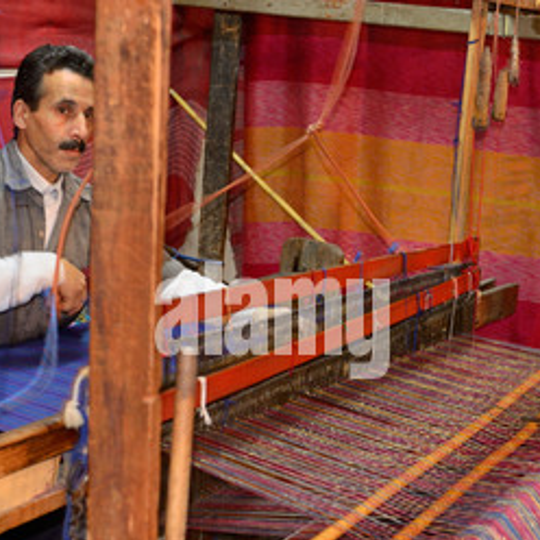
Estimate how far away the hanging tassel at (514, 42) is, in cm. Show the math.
Opposite edges: (516, 9), (513, 85)
Real span ≈ 25.7 cm
Span in the image = √((516 - 513)² + (85 - 9)²) = 76 px
Focal length ≈ 1060 px
Depth = focal length × real span / span in the image = 1060 × 25.7 / 76 = 358.4 cm
